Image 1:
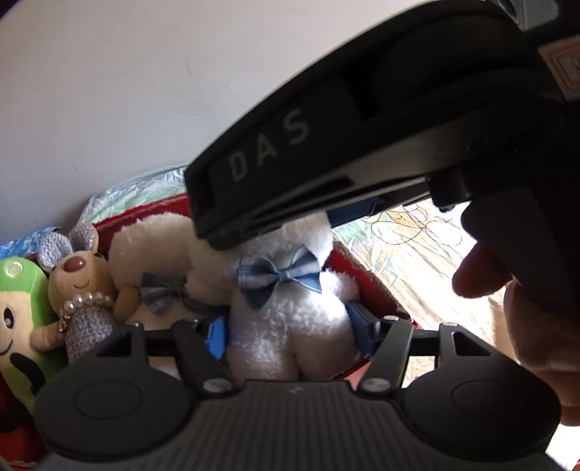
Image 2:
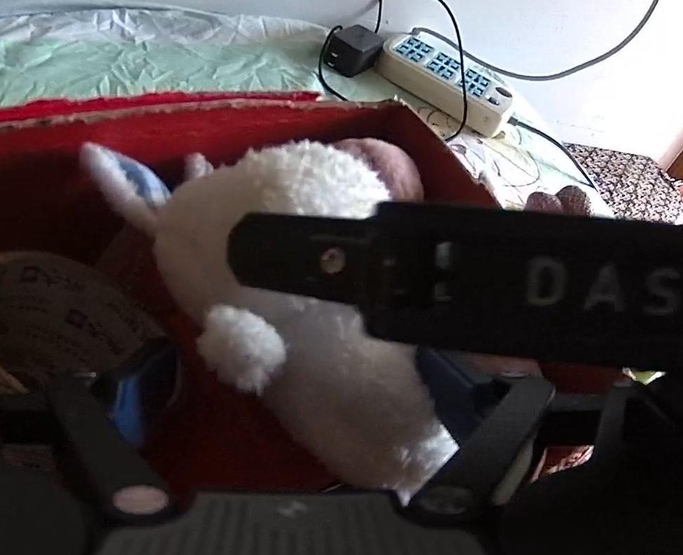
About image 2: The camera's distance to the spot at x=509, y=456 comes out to 7.6 cm.
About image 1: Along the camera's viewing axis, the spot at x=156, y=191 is 47.5 cm out.
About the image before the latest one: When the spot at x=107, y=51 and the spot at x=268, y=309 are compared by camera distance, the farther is the spot at x=107, y=51.
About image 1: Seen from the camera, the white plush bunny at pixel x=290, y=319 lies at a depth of 12.4 cm.
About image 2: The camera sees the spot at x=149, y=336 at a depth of 19.3 cm.
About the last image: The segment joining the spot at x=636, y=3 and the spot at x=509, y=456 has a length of 98.9 cm.
